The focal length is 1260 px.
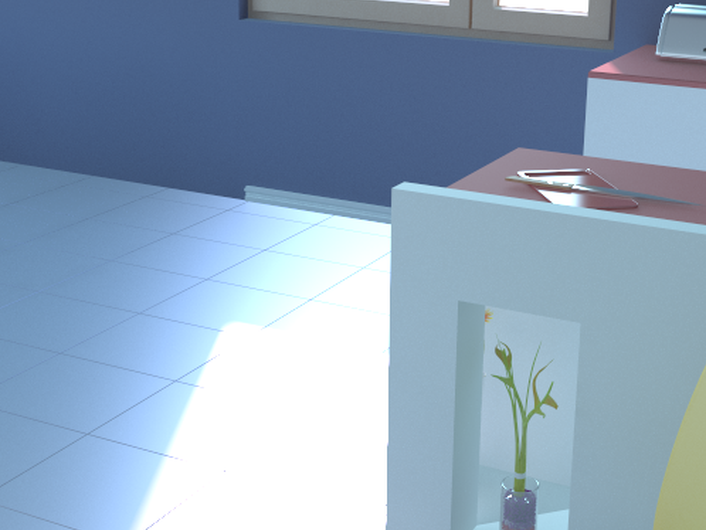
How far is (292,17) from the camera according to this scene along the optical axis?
4731mm

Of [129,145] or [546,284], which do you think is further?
[129,145]

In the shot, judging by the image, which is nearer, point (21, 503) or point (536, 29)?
point (21, 503)

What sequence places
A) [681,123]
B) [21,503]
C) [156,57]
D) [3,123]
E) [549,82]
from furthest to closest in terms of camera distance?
[3,123] > [156,57] > [549,82] > [681,123] > [21,503]

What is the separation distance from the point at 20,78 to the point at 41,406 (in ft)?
8.39

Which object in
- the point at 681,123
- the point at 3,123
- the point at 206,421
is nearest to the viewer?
the point at 206,421

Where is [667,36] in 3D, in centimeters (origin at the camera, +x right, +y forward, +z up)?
(94, 372, 69)

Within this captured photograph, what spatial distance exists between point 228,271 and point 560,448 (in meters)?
1.88

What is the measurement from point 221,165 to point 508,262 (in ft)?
10.1

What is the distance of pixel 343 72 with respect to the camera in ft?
15.2

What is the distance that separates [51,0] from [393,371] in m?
3.47

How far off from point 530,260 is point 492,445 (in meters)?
0.67

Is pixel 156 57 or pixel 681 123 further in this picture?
pixel 156 57

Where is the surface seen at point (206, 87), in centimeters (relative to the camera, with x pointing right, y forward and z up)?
(-58, 493, 70)

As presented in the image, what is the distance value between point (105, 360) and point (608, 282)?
1.84m

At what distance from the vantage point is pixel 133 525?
2641mm

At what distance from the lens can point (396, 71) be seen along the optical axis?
4517mm

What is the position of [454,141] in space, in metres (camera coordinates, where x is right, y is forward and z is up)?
(0.36, 4.48, 0.45)

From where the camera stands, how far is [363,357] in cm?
349

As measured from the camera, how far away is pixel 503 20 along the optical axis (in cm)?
431

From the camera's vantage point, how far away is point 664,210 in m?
2.19

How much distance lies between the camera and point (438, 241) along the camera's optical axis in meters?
2.11

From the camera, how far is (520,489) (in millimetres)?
2219
